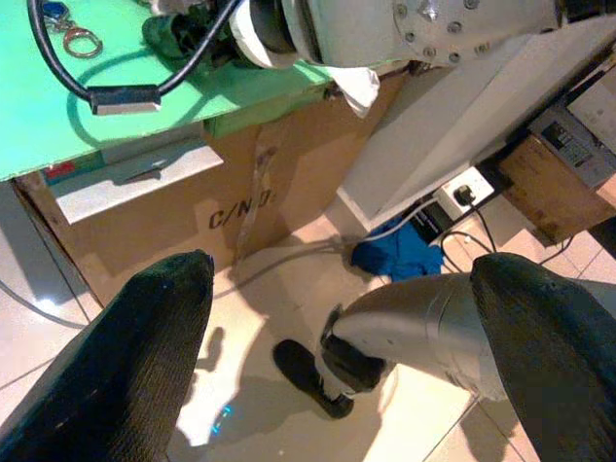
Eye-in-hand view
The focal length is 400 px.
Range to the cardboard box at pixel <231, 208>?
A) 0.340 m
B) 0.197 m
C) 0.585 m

C

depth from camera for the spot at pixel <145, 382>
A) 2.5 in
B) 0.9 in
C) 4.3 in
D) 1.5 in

A

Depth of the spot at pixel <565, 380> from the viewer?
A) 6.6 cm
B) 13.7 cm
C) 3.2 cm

A

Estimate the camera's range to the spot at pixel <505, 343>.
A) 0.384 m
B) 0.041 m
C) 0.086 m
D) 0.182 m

C

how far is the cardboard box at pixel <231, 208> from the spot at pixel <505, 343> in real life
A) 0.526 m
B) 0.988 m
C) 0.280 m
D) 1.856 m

A

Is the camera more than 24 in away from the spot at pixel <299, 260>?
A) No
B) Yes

B

